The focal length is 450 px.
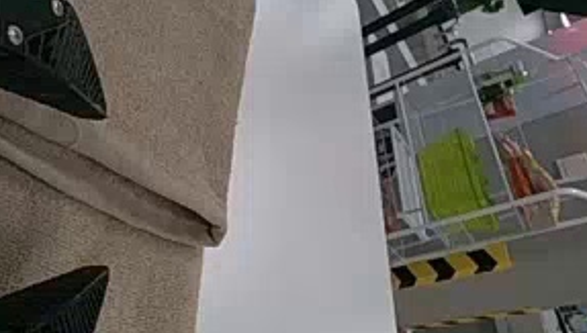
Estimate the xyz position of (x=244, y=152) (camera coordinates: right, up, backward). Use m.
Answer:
(-0.042, 0.012, -0.370)

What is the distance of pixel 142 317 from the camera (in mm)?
218

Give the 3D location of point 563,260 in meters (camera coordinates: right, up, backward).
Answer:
(1.236, -0.434, -2.079)

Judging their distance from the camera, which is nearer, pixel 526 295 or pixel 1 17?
pixel 1 17

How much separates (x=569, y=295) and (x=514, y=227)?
3.556 feet

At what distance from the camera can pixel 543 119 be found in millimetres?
2281

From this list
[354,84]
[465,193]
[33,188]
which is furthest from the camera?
[465,193]

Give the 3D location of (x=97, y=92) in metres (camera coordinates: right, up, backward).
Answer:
(-0.080, 0.030, -0.177)

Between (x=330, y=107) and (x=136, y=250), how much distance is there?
0.406 meters

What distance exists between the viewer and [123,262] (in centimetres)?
22.2

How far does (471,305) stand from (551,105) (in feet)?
3.769

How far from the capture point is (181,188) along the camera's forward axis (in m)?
0.246

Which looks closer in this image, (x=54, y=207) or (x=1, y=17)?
(x=1, y=17)

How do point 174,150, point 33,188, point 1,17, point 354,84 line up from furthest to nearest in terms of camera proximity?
1. point 354,84
2. point 174,150
3. point 33,188
4. point 1,17

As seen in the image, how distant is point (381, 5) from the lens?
6197 mm

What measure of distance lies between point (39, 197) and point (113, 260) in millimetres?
47

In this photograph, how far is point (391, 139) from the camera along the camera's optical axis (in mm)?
2280

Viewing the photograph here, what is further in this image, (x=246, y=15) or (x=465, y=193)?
(x=465, y=193)

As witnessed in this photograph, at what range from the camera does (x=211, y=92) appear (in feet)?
1.076

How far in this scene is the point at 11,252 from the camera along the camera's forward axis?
177 mm

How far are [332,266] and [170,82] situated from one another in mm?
245

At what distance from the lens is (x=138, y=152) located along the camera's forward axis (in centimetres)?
23.5

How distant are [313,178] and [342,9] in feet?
1.545
